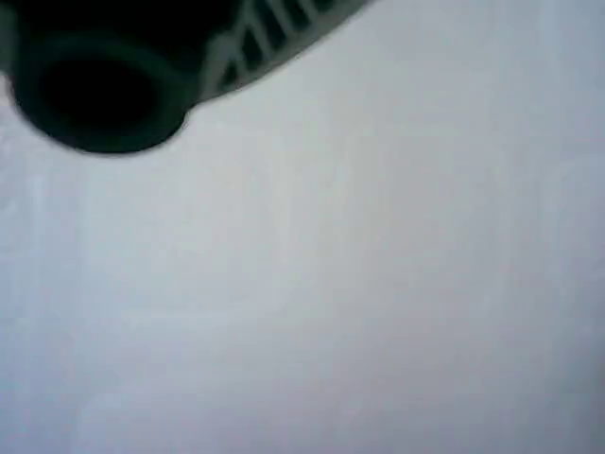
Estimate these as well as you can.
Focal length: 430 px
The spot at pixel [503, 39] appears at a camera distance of 10 inches.
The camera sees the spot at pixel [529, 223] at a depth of 10 inches.
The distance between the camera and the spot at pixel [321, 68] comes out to 10 inches.
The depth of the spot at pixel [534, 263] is 10 inches.
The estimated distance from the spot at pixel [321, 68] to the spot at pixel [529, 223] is 6 inches.
